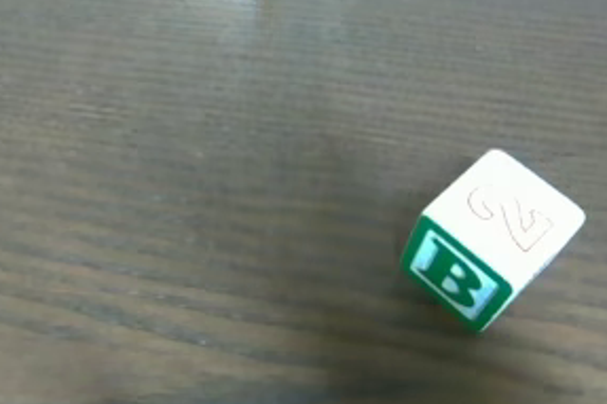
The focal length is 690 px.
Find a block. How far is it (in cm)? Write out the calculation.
Position in the image: (504, 221)
Edge pixels: (429, 294), (543, 180)
Apparent span = sqrt((543 - 429)^2 + (294 - 180)^2) = 161 px
True span: about 4.2 cm
Distance from the camera = focal length * true span / apparent span = 690 * 4.2 / 161 = 18.0 cm
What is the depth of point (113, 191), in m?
0.213
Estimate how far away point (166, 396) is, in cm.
18.4
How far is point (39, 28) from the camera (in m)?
0.244
